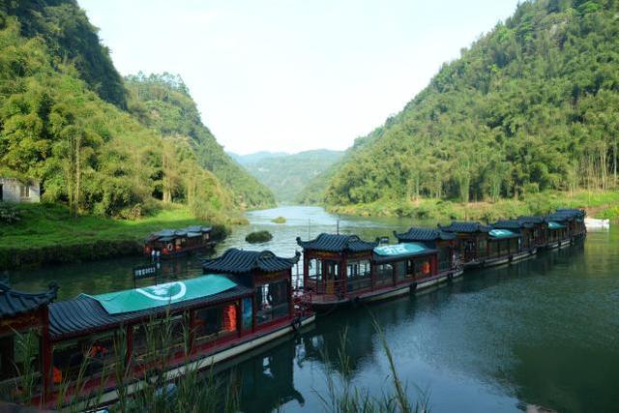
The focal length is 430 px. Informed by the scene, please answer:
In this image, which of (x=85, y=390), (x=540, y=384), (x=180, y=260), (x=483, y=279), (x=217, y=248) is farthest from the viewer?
(x=217, y=248)

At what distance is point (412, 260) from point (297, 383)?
17.3 m

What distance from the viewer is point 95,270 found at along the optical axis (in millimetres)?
40250

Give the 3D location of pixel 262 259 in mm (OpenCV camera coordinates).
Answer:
(-2420, 2744, 22328)

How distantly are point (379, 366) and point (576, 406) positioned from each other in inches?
313

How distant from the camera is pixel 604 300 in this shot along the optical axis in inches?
1206

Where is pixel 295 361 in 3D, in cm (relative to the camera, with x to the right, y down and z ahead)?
(-68, 752, 2103)

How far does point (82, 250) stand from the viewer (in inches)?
1687

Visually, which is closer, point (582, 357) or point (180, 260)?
point (582, 357)

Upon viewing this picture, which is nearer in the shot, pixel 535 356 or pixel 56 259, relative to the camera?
pixel 535 356

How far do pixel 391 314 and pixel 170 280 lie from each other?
20.3 meters

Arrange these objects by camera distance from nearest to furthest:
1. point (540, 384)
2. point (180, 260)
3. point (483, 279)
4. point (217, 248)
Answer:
point (540, 384) < point (483, 279) < point (180, 260) < point (217, 248)

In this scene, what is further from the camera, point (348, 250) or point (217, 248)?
point (217, 248)

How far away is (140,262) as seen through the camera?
1758 inches

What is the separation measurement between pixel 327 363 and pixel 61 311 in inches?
553

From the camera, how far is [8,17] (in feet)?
242

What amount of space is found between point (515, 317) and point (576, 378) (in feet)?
28.7

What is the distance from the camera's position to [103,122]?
239ft

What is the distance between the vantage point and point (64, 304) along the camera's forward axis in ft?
54.1

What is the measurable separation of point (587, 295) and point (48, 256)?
45486 mm

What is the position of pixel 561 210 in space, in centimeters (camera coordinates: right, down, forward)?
(4046, 62, 6950)

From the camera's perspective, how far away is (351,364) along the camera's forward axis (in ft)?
67.6

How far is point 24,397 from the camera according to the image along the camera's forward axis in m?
4.68
